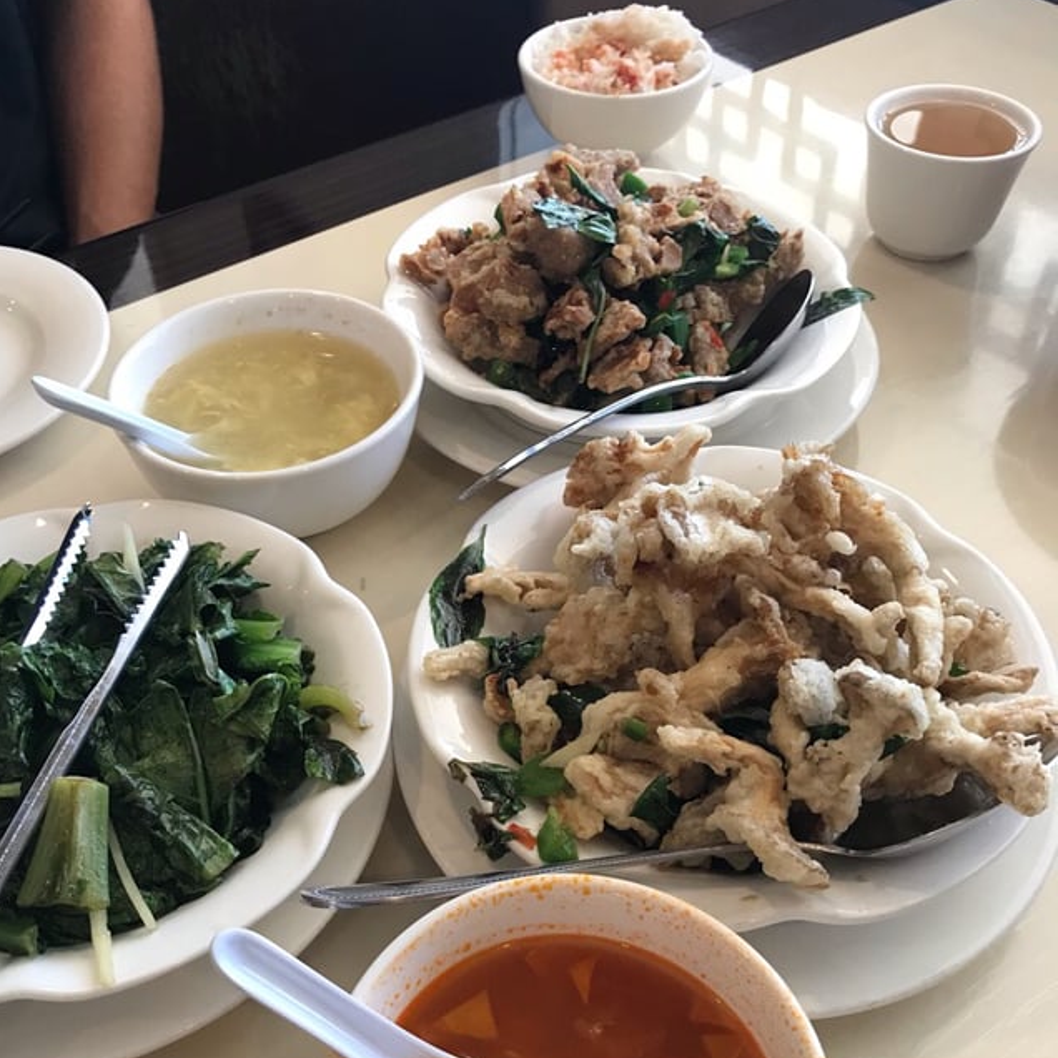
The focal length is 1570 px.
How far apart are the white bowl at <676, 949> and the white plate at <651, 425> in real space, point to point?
Around 238 mm.

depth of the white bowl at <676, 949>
It's about 377 mm away.

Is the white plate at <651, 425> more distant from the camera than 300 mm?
yes

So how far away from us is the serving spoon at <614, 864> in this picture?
421 mm or so.

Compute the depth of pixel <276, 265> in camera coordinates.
720 mm from the camera.

